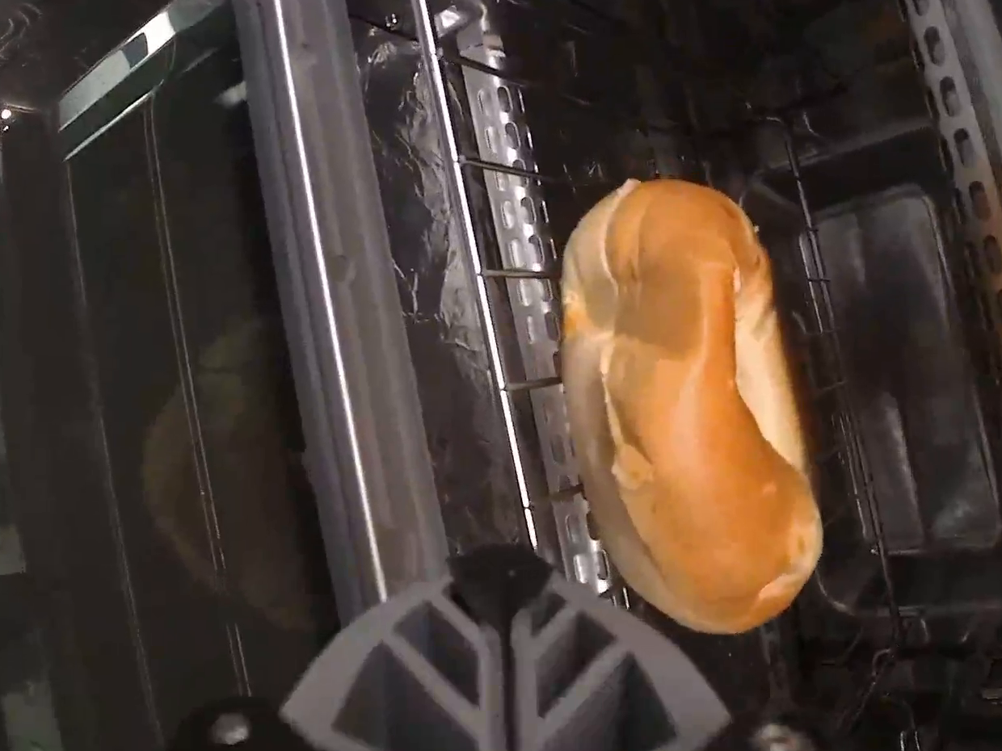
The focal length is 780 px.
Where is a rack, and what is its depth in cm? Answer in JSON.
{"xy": [515, 288], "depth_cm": 27.8}
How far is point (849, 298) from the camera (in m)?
0.44
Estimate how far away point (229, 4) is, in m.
0.21
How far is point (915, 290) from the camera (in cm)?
41.5
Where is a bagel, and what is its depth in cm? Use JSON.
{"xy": [692, 400], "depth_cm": 15.4}
